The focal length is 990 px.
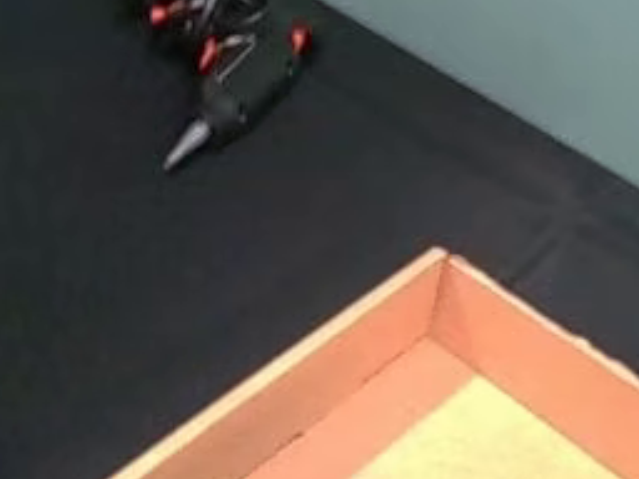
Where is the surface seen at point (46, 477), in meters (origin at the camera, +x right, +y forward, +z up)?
(-0.085, 0.301, -0.074)

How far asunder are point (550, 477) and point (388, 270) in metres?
0.103

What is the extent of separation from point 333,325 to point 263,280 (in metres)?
0.073

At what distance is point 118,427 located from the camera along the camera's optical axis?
1.042ft

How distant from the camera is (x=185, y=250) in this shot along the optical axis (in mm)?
381

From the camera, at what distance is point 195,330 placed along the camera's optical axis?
352mm

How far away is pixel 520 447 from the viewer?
12.82 inches

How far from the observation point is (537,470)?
0.320 metres

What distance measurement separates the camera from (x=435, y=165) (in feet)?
1.418

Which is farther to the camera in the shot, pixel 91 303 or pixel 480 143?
pixel 480 143

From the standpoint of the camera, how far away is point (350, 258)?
15.21 inches

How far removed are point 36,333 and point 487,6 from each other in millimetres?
570

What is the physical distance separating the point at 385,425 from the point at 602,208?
0.154 m

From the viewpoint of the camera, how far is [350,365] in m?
0.322

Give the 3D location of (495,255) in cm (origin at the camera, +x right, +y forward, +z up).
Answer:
(6.9, 39.5, -0.6)

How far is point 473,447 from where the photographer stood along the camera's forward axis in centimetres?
32.3

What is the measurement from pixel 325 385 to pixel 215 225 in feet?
0.333

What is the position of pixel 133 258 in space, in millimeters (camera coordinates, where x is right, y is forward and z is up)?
(-72, 374, -7)

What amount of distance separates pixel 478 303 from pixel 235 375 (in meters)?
0.086
